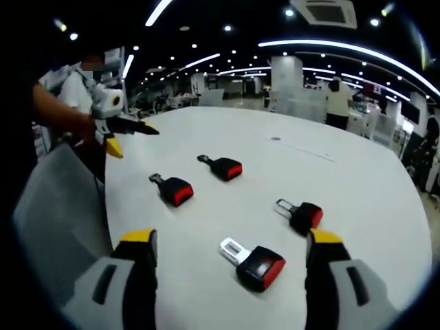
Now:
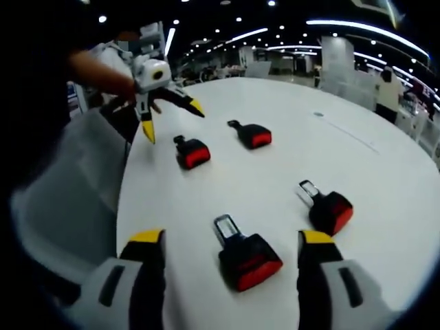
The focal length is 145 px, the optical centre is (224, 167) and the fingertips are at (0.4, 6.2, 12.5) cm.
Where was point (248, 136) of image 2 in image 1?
[222, 169]
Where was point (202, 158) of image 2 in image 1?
[187, 195]
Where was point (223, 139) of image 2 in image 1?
[198, 174]
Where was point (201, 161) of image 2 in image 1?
[186, 198]
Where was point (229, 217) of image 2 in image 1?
[230, 239]
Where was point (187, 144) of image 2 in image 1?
[167, 182]
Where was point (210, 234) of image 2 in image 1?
[220, 258]
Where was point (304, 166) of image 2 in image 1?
[275, 187]
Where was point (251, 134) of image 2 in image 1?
[224, 167]
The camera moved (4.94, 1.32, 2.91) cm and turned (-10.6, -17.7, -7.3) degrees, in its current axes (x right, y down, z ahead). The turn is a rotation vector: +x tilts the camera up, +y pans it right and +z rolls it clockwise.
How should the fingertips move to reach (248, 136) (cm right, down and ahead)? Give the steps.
Match in image 1: (222, 169)
Lens distortion: small
Corrected for the turn = (222, 169) rotated by (10.6, 17.7, 7.3) degrees = (270, 144)
Shift in x = 270 - 248 = 22 px
Pixels from centre = 270 - 224 = 46 px
Depth = (focal length * move right - pixels from centre * move ahead) / shift = (145 * 4.94 - 46 * 2.91) / 22 = (716.3 - 133.86) / 22 = 582.44 / 22 = 26.5 cm
Right of the camera = (x - centre x) * depth / focal length = (248 - 224) * 26.5 / 145 = 4.4 cm
Down from the camera = (y - centre y) * depth / focal length = (136 - 167) * 26.5 / 145 = -5.7 cm
Offset = (right, down, depth) - fingertips = (4.4, -5.7, 26.5) - (0.4, 6.2, 12.5) = (4.0, -11.9, 14.0) cm
Would the fingertips close on that exact spot? no
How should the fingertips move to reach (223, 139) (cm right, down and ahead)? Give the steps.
Match in image 1: (198, 174)
Lens distortion: small
Corrected for the turn = (198, 174) rotated by (10.6, 17.7, 7.3) degrees = (244, 146)
Shift in x = 244 - 223 = 21 px
Pixels from centre = 244 - 224 = 20 px
Depth = (focal length * move right - pixels from centre * move ahead) / shift = (145 * 4.94 - 20 * 2.91) / 21 = (716.3 - 58.2) / 21 = 658.1 / 21 = 31.3 cm
Right of the camera: about -0.3 cm
Down from the camera: about -6.2 cm
Offset = (right, down, depth) - fingertips = (-0.3, -6.2, 31.3) - (0.4, 6.2, 12.5) = (-0.7, -12.4, 18.8) cm
Would the fingertips close on that exact spot? no
